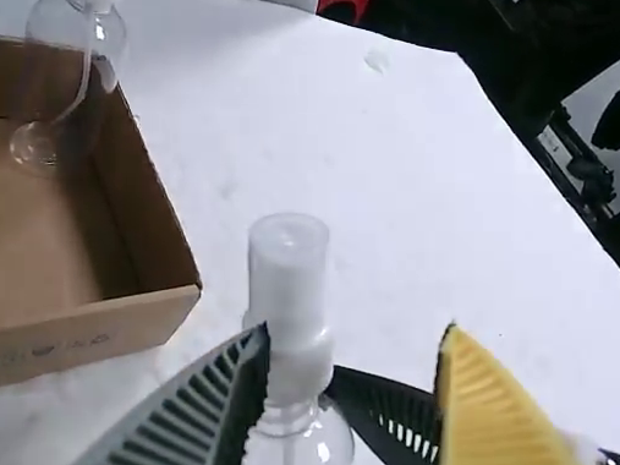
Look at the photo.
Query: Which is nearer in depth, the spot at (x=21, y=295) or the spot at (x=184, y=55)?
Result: The spot at (x=21, y=295).
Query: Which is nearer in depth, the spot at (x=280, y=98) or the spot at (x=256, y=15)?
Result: The spot at (x=280, y=98).
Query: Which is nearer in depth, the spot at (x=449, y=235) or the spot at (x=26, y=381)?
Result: The spot at (x=26, y=381).
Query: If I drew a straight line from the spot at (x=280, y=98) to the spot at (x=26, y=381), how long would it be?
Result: 30.7 centimetres.
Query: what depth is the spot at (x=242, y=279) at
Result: 32.6 centimetres.
